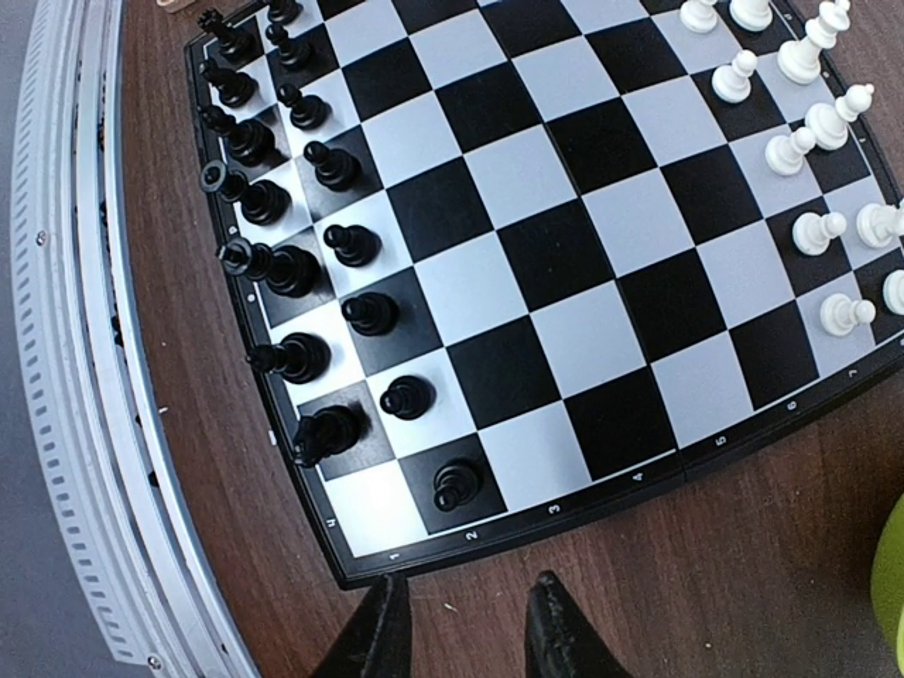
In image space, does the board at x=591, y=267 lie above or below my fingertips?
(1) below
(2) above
2
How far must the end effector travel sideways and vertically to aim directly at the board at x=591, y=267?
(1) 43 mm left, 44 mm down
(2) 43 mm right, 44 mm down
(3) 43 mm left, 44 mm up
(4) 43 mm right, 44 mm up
4
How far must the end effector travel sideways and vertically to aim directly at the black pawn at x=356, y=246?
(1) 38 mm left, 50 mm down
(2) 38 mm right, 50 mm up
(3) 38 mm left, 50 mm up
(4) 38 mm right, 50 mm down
3
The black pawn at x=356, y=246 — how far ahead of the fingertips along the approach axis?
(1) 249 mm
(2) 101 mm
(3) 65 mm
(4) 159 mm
2
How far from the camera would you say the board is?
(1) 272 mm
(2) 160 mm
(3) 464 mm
2
